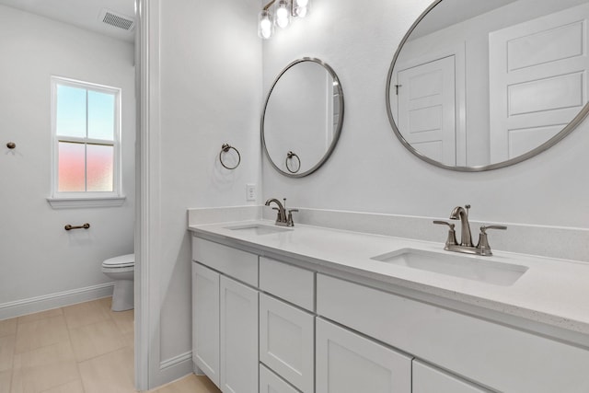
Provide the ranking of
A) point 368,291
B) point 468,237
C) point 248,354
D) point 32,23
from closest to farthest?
point 368,291 → point 468,237 → point 248,354 → point 32,23

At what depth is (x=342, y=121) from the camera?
1.60 metres

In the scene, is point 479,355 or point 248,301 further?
point 248,301

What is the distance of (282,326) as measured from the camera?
1095 millimetres

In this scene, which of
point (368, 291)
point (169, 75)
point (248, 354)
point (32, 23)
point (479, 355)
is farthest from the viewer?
point (32, 23)

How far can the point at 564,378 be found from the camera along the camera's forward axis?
53 centimetres

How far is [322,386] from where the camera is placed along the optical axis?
939 millimetres

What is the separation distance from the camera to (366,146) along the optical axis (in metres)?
1.50

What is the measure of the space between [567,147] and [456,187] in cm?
35

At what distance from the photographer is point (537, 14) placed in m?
1.01

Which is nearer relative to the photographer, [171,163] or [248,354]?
[248,354]

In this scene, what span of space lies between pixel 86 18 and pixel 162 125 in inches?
75.8

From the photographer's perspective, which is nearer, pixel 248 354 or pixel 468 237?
pixel 468 237

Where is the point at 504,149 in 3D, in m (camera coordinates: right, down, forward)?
(0.77, -0.17, 1.07)

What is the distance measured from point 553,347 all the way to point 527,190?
68 cm

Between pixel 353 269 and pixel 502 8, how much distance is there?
1.11 m

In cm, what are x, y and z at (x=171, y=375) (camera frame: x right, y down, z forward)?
(-69, 101, 164)

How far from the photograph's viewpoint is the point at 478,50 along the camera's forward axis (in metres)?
1.13

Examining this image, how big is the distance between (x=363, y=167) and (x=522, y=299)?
0.99 metres

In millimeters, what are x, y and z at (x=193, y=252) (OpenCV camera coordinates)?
(-589, 328, 1702)

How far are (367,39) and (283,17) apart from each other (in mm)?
618

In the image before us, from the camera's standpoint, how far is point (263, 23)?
183 cm

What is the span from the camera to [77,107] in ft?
9.14
